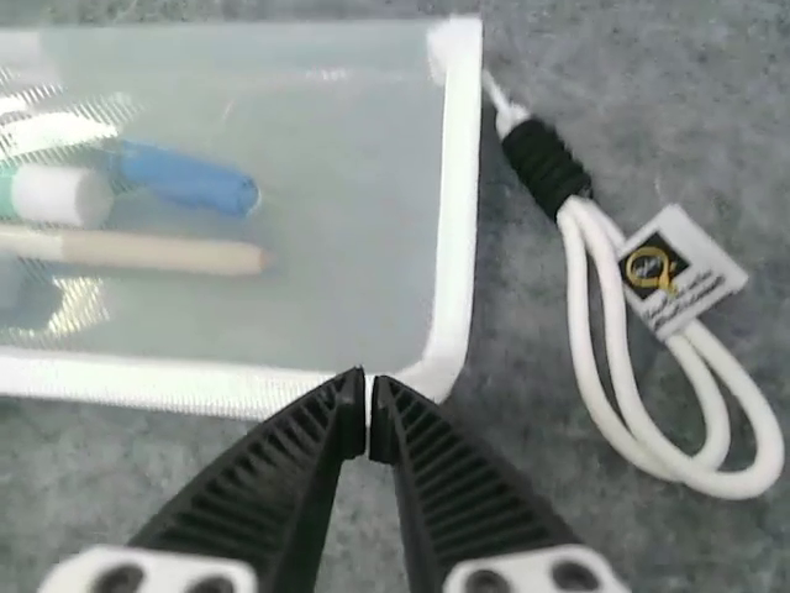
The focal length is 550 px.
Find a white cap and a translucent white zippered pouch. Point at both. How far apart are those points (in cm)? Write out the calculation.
White cap: pixel (72, 197), depth ~ 17.3 cm
Translucent white zippered pouch: pixel (240, 203), depth ~ 18.3 cm
Gap across the image ~ 4.9 cm
Depth gap = 18.3 - 17.3 = 1.0 cm
Total distance = sqrt(gap across the image**2 + depth gap**2) = sqrt(4.9**2 + 1.0**2) = 5.0 cm
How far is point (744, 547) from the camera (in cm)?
14.3
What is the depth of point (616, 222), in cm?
17.7
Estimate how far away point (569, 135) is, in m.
0.191
